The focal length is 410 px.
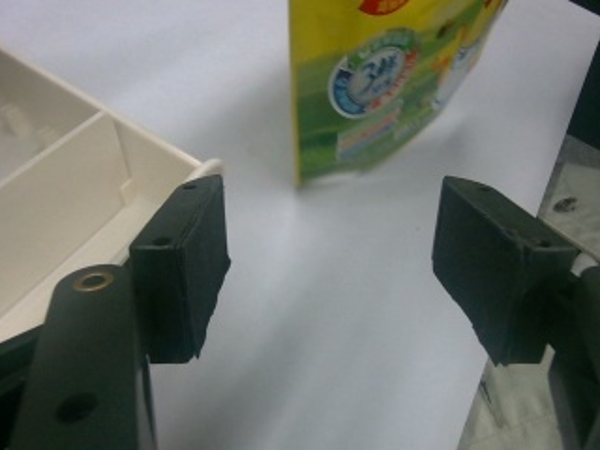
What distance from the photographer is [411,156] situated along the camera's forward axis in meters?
0.265

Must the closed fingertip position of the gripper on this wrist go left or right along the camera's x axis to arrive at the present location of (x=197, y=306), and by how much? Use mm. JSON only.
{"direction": "left", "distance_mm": 27}

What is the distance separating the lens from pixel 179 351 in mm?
80

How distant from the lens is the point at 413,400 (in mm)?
177

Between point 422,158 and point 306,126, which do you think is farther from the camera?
point 422,158

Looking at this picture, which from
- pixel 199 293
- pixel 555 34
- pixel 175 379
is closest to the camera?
pixel 199 293

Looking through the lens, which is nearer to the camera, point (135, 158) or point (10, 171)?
point (135, 158)

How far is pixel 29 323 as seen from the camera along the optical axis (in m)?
0.163

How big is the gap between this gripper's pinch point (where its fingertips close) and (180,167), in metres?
0.082

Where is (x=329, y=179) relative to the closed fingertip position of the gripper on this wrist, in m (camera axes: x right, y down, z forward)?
(0.011, -0.023, 0.133)

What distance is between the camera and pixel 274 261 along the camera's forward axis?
8.00 inches

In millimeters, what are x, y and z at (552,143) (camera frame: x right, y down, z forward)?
(189, -61, 300)

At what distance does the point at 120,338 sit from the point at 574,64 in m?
0.455

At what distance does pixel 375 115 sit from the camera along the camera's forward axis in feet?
0.693

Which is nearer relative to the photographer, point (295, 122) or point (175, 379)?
point (175, 379)

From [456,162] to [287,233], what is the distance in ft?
0.434

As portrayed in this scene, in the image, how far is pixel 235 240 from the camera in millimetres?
206

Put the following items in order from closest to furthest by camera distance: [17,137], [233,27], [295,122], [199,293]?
[199,293]
[295,122]
[17,137]
[233,27]

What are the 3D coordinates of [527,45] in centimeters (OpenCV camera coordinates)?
(21.5, -16.9, 37.9)

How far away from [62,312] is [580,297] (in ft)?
0.281

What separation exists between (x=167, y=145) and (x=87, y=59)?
14.9cm

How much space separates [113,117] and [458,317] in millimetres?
184

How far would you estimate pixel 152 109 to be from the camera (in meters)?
0.247

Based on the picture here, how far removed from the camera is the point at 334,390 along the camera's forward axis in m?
0.173

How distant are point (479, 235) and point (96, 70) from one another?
0.852ft

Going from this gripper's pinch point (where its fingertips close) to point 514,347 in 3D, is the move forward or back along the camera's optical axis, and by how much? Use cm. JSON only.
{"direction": "back", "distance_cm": 2.8}

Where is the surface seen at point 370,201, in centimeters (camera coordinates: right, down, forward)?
(4.1, -1.4, 23.7)
